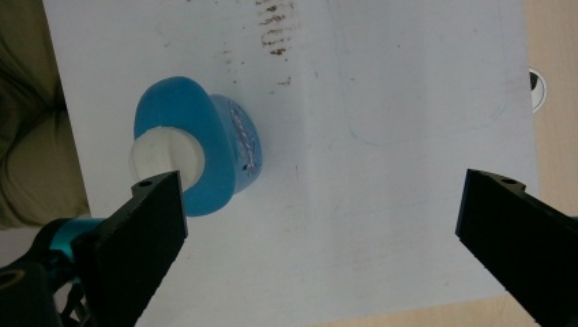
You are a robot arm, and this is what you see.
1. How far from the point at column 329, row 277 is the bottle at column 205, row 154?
243 mm
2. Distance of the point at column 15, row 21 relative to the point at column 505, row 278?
606 mm
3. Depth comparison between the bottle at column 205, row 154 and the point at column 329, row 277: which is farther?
the point at column 329, row 277
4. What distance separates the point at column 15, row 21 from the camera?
418 mm
